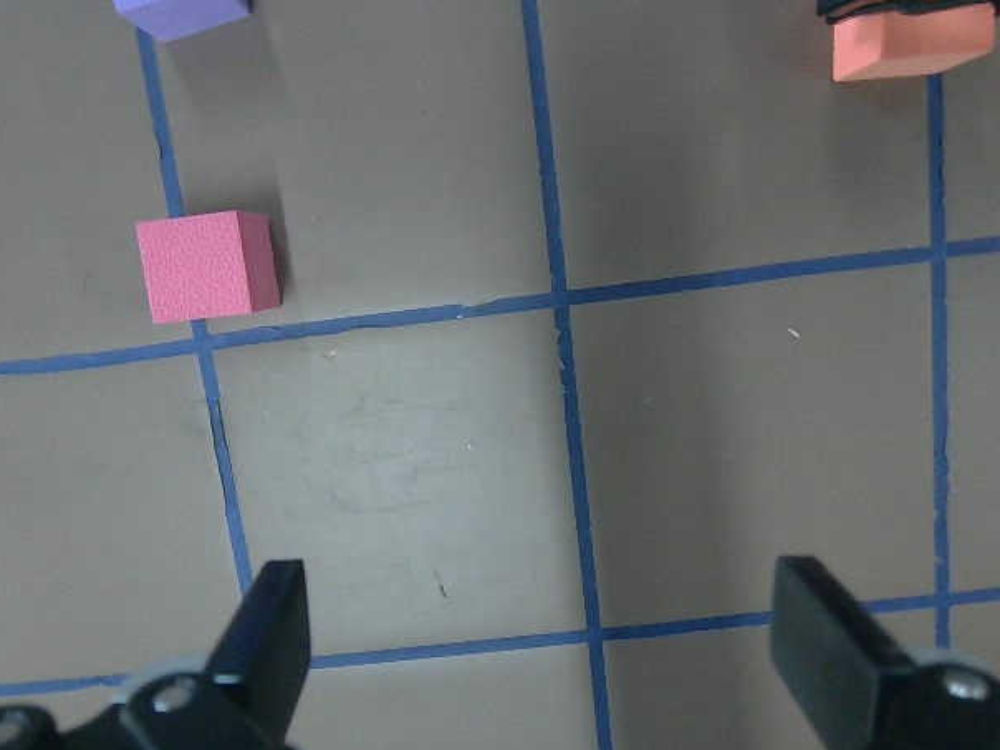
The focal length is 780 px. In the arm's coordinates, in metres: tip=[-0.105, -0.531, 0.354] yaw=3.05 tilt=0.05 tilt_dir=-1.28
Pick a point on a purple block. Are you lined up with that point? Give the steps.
Purple block: pixel (169, 12)
Where the gripper would land: (523, 352)
Offset right in the picture: about -0.198 m
Offset up in the picture: about 0.204 m
Picture right, in the arm's axes = (cos(yaw), sin(yaw)) = (cos(3.05), sin(3.05)) = (-0.996, 0.091)
Picture up, in the arm's axes = (-sin(yaw), cos(yaw)) = (-0.091, -0.996)
Move = offset right * picture right + offset up * picture up = -0.198 * (-0.996, 0.091) + 0.204 * (-0.091, -0.996) = (0.179, -0.221) m
Goal = tip + move = (-0.105, -0.531) + (0.179, -0.221) = (0.074, -0.752) m
Length of the move = sqrt(0.179^2 + (-0.221)^2) = 0.284 m
Lined up (within 0.02 m)? 0.284 >= 0.02, so no
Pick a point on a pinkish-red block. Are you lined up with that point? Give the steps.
Pinkish-red block: pixel (207, 264)
Where the gripper would land: (523, 352)
Offset right in the picture: about -0.181 m
Offset up in the picture: about 0.062 m
Picture right, in the arm's axes = (cos(yaw), sin(yaw)) = (cos(3.05), sin(3.05)) = (-0.996, 0.091)
Picture up, in the arm's axes = (-sin(yaw), cos(yaw)) = (-0.091, -0.996)
Move = offset right * picture right + offset up * picture up = -0.181 * (-0.996, 0.091) + 0.062 * (-0.091, -0.996) = (0.175, -0.078) m
Goal = tip + move = (-0.105, -0.531) + (0.175, -0.078) = (0.070, -0.609) m
Length of the move = sqrt(0.175^2 + (-0.078)^2) = 0.192 m
Lined up (within 0.02 m)? 0.192 >= 0.02, so no
